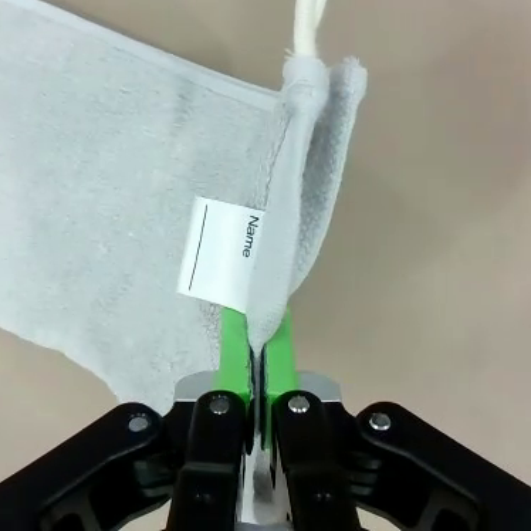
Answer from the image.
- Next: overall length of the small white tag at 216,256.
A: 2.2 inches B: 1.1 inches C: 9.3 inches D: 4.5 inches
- B
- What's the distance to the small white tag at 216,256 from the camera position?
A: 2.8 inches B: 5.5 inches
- B
